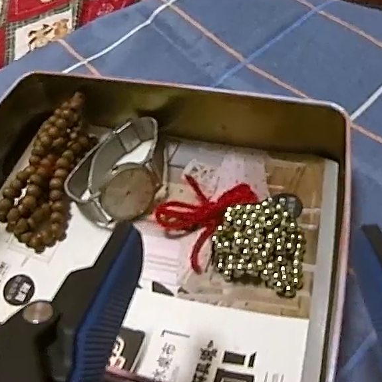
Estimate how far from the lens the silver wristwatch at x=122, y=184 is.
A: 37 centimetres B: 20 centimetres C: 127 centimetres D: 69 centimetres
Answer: B
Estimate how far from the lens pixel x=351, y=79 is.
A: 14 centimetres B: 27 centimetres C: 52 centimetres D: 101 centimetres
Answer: B
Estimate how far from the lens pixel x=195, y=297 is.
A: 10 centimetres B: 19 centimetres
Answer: B
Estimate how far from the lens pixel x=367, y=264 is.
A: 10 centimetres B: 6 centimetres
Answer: A
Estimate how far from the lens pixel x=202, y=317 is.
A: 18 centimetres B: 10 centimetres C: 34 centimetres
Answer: A
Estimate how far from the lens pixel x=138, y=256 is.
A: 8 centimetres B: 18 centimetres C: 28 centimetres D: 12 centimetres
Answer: D
